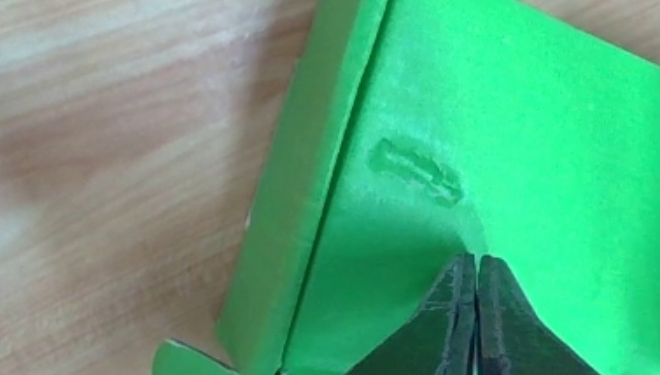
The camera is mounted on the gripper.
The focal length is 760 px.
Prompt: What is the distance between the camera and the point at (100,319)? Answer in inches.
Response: ~6.1 inches.

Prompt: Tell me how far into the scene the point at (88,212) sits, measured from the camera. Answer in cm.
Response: ~15.0 centimetres.

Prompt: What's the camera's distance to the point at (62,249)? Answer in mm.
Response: ~150 millimetres.

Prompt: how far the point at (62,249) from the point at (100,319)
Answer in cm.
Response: ~1.6 centimetres.

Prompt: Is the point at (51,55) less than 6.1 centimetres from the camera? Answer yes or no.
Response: No.

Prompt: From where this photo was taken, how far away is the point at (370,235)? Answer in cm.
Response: ~14.3 centimetres.

